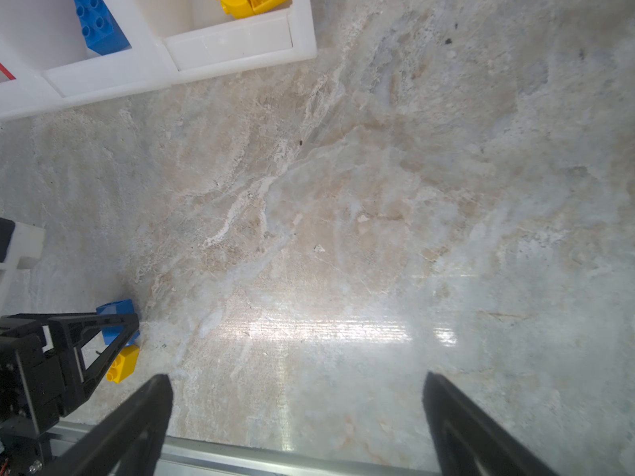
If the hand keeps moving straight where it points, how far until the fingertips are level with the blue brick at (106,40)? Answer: 22.5 cm
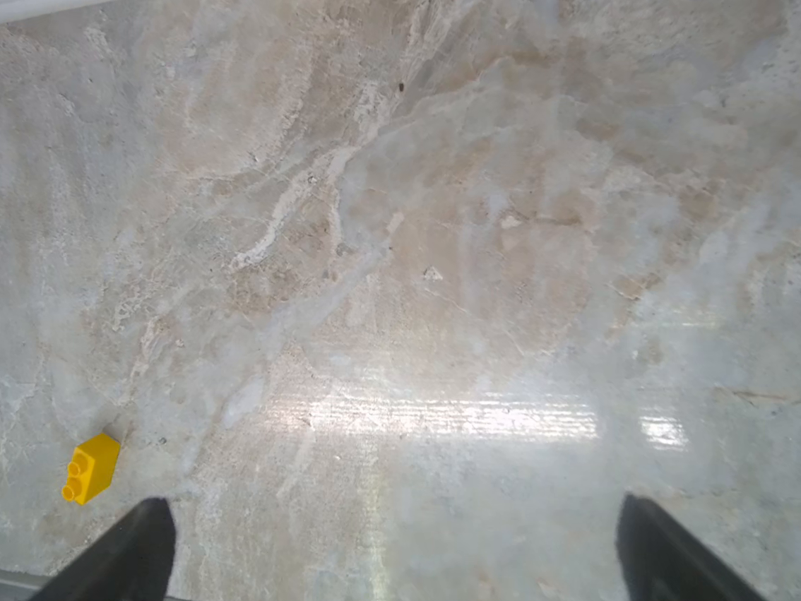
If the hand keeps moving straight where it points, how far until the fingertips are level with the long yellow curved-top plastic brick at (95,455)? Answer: 14.2 cm
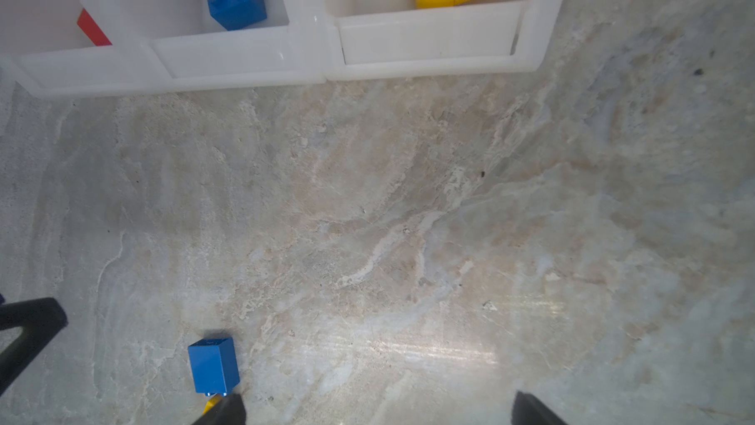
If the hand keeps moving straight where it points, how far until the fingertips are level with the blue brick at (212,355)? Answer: 10.7 cm
